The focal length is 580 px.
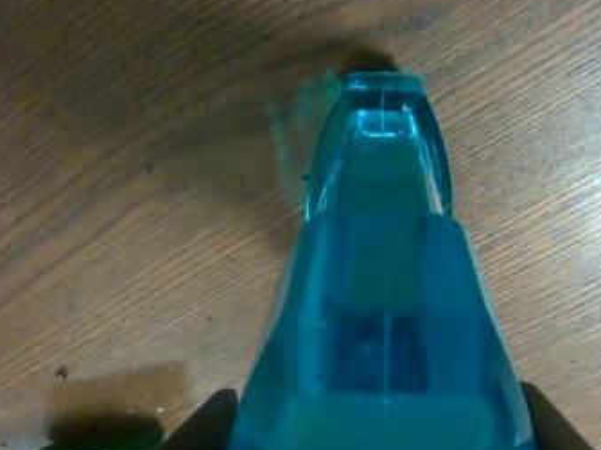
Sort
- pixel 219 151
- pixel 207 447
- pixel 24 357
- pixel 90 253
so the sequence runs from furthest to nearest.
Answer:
pixel 24 357 > pixel 90 253 > pixel 219 151 > pixel 207 447

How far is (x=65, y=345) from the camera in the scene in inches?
8.82

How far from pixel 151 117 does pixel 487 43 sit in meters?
0.104

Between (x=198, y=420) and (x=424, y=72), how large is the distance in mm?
125

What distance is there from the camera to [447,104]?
0.174 m

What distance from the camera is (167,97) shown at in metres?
0.181

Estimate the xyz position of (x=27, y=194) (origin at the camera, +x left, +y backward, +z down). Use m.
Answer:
(0.089, -0.198, -0.010)

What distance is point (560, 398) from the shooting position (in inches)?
8.63

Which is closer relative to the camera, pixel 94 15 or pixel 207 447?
pixel 207 447

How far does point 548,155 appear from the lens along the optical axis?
17.8 centimetres

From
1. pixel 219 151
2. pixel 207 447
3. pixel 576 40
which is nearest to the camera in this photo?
pixel 207 447

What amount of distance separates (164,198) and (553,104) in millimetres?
127

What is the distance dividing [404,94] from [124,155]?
9.0cm

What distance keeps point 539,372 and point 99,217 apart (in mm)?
168

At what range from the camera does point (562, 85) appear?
6.62 inches

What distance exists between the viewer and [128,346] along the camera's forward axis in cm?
22.3

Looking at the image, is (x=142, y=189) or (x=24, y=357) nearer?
(x=142, y=189)

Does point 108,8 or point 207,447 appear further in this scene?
point 108,8

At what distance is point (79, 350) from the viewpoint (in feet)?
0.737

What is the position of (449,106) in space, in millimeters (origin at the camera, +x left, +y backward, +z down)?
(-46, -174, -36)

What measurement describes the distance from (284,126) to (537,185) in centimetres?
8.3

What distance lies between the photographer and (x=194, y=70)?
176mm

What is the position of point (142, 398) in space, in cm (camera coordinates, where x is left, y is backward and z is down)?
(6.0, -23.3, 6.7)
